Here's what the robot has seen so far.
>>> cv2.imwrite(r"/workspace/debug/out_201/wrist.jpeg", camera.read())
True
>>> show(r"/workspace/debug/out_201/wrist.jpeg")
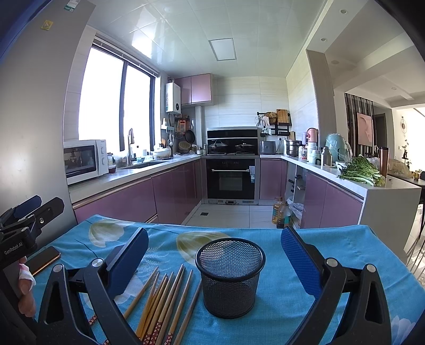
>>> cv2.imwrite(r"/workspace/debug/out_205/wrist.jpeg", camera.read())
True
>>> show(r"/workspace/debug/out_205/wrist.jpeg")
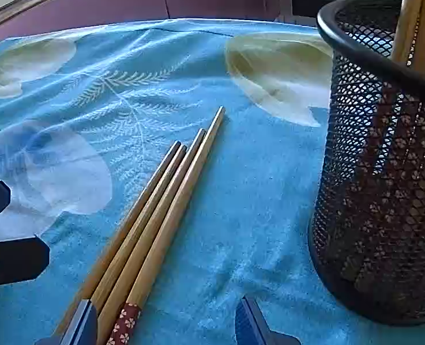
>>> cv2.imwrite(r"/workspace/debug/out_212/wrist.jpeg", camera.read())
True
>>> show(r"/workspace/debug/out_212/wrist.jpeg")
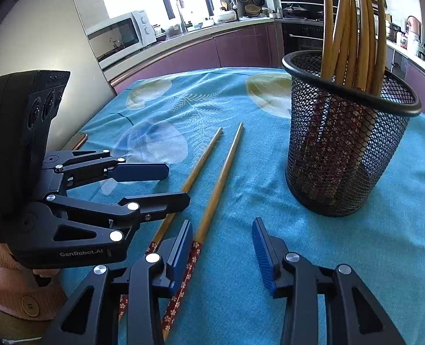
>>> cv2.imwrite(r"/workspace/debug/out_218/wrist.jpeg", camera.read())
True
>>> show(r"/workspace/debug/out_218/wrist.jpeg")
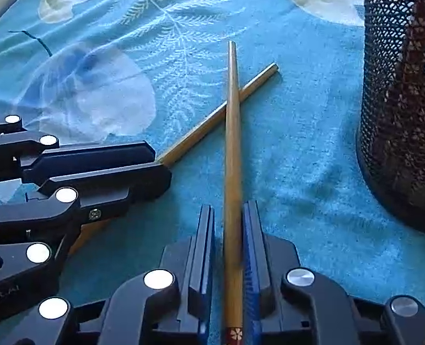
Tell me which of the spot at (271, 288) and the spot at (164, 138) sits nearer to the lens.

The spot at (271, 288), I think.

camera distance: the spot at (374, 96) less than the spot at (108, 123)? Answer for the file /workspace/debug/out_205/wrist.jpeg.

yes

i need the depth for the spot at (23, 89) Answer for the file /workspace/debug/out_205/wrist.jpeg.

The camera is 0.31 metres from the spot at (23, 89).

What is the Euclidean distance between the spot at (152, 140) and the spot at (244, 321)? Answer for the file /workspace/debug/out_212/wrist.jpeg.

~0.23 metres

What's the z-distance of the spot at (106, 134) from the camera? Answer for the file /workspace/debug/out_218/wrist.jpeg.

Looks like 0.18 metres.

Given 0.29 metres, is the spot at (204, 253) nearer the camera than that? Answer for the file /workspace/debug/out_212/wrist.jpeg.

yes

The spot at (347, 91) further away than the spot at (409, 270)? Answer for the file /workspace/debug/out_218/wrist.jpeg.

yes

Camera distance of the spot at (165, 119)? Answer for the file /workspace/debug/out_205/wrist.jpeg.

Estimated at 0.24 metres.

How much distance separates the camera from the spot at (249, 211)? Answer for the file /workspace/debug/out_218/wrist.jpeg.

Maybe 0.11 metres.

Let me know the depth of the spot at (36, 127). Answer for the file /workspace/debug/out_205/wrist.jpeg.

0.25 metres.

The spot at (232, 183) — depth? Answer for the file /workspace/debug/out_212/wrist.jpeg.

It's 0.16 metres away.

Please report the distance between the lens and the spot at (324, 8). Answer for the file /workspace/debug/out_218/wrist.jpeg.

The spot at (324, 8) sits about 0.19 metres away.

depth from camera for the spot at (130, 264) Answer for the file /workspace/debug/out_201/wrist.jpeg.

Approximately 0.08 metres.

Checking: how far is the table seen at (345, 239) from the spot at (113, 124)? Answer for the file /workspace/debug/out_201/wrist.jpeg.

About 2.08 metres.

